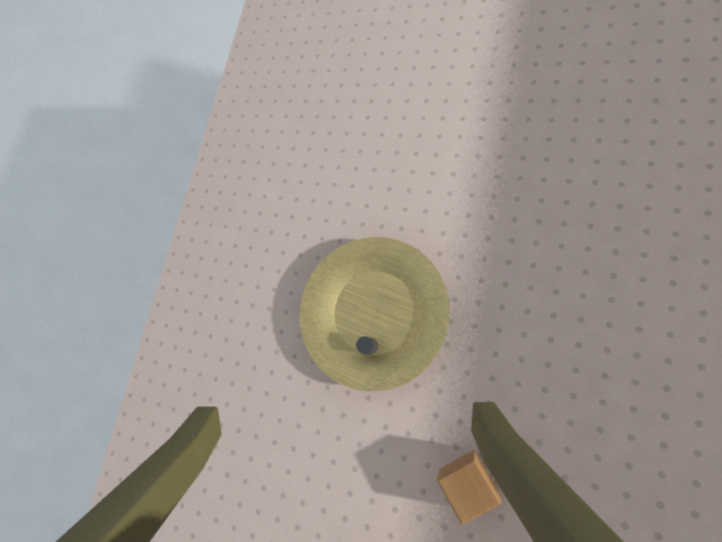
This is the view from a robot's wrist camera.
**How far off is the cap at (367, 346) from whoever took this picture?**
I'd say 33.3 cm.

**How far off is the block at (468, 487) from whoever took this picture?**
I'd say 27.8 cm.

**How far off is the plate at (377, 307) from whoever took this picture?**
I'd say 36.0 cm.

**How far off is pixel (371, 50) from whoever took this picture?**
I'd say 43.7 cm.

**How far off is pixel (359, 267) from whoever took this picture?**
I'd say 37.0 cm.

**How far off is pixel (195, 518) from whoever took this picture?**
I'd say 36.6 cm.

